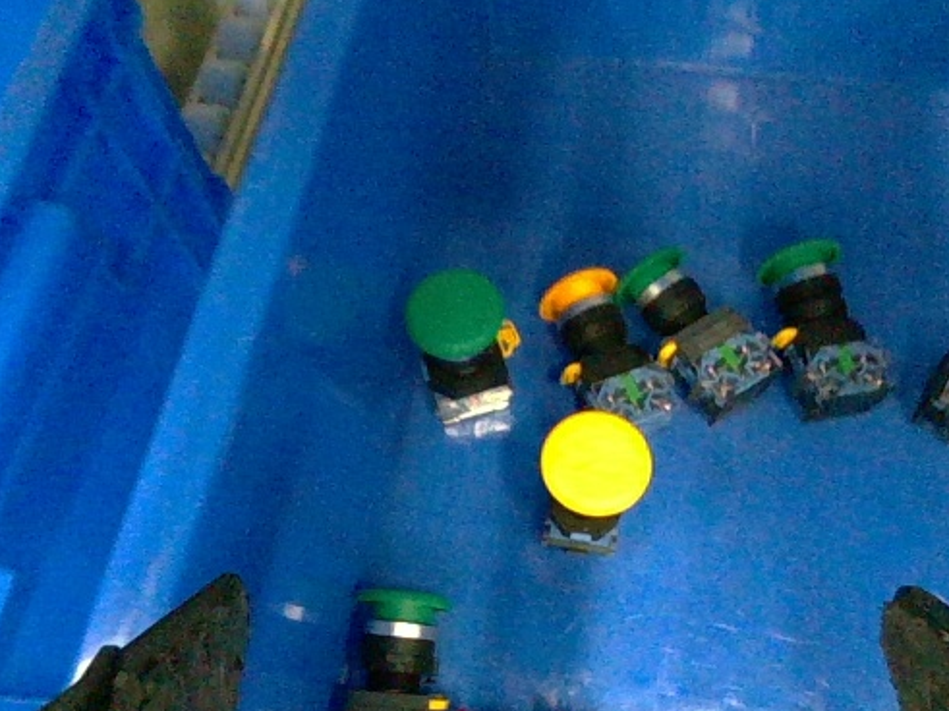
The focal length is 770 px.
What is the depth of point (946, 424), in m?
0.33
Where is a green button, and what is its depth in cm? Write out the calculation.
Pixel: (457, 308)
Endpoints: (406, 314), (503, 314)
Size in pixels = 503 - 406 = 97 px
Actual size: about 3.7 cm
Depth = focal length * actual size / size in pixels = 770 * 3.7 / 97 = 29.4 cm
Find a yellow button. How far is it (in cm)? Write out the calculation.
Pixel: (594, 456)
Endpoints: (542, 462), (652, 462)
Size in pixels = 652 - 542 = 110 px
Actual size: about 3.8 cm
Depth = focal length * actual size / size in pixels = 770 * 3.8 / 110 = 26.6 cm
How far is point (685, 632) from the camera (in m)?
0.31
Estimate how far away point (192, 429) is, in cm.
16.8
